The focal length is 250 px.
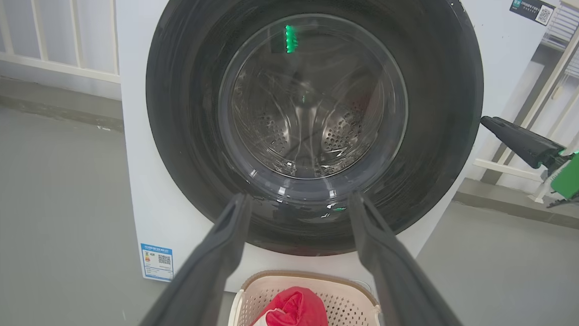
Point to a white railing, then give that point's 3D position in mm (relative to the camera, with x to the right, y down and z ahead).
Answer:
(43, 33), at (-1249, -662, 1258)

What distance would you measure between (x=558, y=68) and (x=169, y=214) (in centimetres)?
189.3

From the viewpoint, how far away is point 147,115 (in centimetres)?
40.5

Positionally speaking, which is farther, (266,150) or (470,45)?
(266,150)

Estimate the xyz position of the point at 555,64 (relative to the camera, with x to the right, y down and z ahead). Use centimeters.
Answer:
(141.5, -53.2, 119.5)

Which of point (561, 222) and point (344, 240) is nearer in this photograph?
point (344, 240)

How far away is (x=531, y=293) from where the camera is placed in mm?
796

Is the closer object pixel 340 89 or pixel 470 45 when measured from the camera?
pixel 470 45

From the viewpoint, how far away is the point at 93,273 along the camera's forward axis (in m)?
0.584

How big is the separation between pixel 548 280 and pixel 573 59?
1.157 metres

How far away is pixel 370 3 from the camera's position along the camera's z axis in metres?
0.302

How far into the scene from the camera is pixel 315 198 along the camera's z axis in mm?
471

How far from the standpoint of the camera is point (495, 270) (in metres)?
0.877

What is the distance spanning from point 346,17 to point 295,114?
0.171 metres

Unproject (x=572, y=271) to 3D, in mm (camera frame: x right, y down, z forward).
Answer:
(1278, 487, 949)

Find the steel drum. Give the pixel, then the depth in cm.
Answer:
(304, 129), 45.2 cm

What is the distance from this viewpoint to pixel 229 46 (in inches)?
13.93

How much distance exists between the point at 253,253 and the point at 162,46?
1.337 ft

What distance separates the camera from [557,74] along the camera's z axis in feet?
3.904
